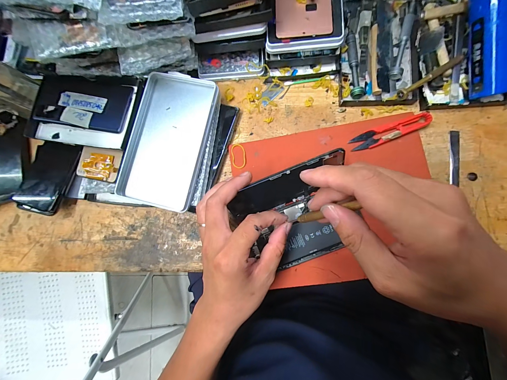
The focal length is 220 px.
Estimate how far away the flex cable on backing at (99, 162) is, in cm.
31.8
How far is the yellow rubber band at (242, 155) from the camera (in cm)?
31.6
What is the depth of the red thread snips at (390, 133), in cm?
29.1
